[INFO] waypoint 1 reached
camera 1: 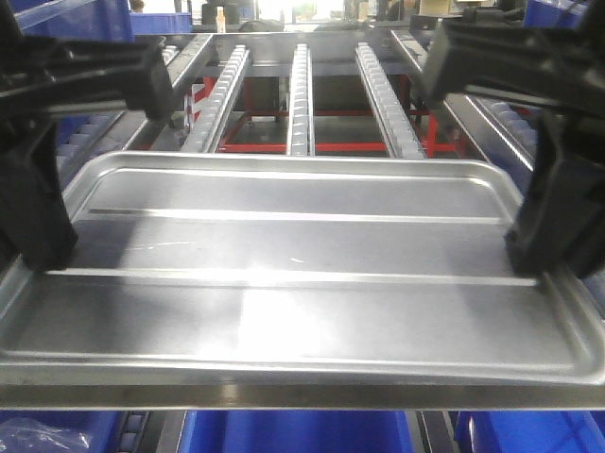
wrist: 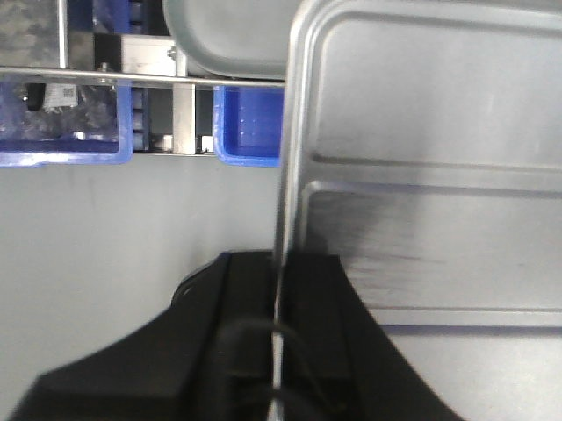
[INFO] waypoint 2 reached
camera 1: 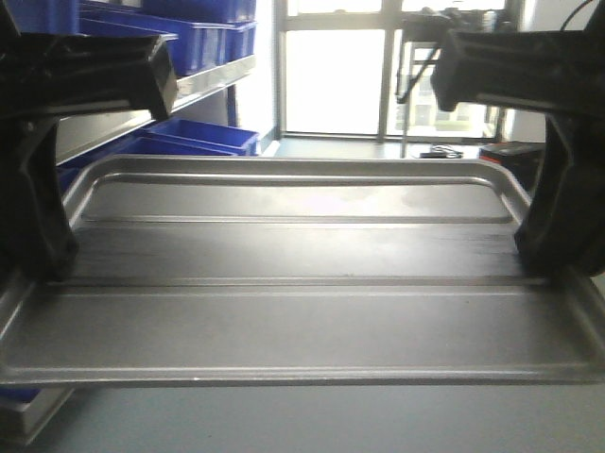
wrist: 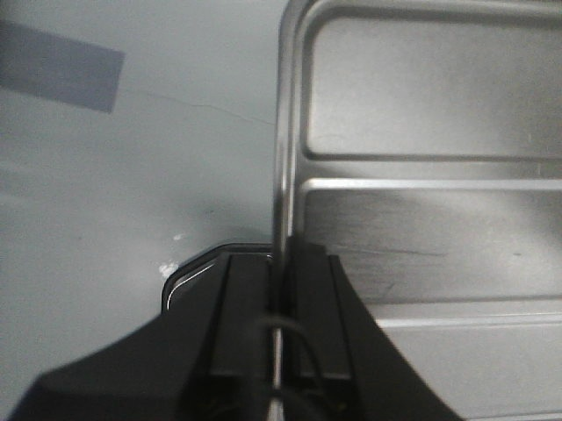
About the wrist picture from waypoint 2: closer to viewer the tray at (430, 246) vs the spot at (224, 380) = spot at (224, 380)
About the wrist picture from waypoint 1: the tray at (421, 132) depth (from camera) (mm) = 125
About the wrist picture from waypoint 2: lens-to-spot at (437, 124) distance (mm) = 142
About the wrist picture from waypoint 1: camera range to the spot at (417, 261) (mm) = 135
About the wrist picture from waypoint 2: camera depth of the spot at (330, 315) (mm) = 87
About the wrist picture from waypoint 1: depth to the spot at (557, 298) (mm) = 143
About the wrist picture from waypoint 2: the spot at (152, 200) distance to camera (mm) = 940
